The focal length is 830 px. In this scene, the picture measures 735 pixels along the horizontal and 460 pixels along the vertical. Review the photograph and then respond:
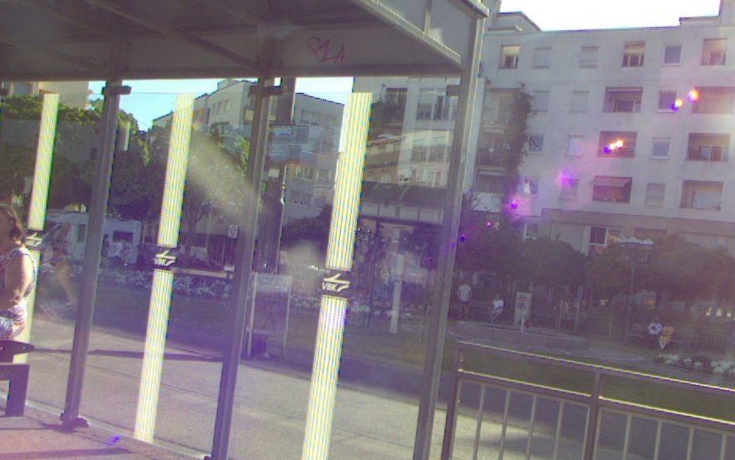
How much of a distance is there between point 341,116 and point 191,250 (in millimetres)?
77972

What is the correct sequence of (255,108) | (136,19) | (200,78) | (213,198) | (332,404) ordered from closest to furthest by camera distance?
(136,19), (255,108), (200,78), (332,404), (213,198)

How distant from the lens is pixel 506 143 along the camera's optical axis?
56.2 metres

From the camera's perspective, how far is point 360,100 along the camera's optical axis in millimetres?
4516

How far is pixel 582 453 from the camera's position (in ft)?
26.9

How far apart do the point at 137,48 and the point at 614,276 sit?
1159 inches

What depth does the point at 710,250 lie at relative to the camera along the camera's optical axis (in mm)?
44273

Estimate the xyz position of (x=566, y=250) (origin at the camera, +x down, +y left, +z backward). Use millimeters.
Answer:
(1143, -11565, -47849)

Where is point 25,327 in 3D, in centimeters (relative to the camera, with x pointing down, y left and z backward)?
(65, 233, -576)

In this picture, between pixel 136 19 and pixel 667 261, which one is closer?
pixel 136 19

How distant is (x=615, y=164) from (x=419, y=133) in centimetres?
1435

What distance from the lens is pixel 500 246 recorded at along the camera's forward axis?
3746cm

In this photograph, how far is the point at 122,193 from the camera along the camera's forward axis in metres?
46.6

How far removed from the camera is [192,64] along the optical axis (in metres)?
5.22

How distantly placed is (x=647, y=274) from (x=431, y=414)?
82.8 feet

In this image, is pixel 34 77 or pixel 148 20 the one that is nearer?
pixel 148 20

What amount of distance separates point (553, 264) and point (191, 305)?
3089cm

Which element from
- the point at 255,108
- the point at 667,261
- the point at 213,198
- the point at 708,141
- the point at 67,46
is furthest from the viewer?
the point at 213,198

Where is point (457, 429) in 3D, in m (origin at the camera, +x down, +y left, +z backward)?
(2.01, -0.95, -8.58)

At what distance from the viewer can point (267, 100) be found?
15.8ft

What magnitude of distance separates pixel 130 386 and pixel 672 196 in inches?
1885

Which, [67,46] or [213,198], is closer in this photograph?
[67,46]

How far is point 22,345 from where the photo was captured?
553cm
